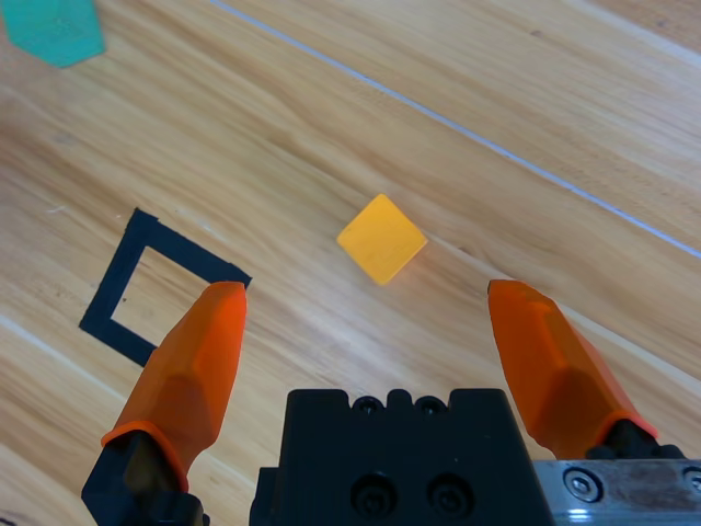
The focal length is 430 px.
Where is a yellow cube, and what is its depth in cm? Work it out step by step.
Pixel: (381, 238)
Edge pixels: (357, 215), (405, 263)
Size in the image = √((405 - 357)² + (263 - 215)²) = 68 px
Physical size ≈ 3.9 cm
Distance from the camera = focal length · physical size / size in the image = 430 · 3.9 / 68 = 24.7 cm
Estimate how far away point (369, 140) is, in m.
0.284
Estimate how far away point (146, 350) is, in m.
0.317
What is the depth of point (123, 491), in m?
0.073
